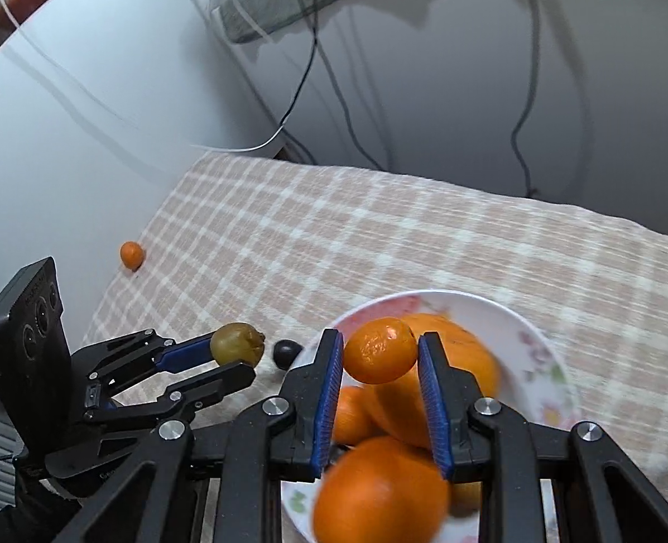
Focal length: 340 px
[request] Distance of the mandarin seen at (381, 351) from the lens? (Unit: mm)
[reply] ~119 millimeters.
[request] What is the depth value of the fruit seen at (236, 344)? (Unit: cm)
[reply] ~19.5 centimeters.
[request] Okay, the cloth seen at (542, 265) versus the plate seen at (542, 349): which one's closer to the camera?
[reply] The plate.
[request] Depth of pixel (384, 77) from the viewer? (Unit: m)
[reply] ~0.391 meters.
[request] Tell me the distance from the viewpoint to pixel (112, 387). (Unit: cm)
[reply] ~18.9 centimeters.
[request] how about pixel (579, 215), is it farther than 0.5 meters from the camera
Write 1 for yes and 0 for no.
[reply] 0
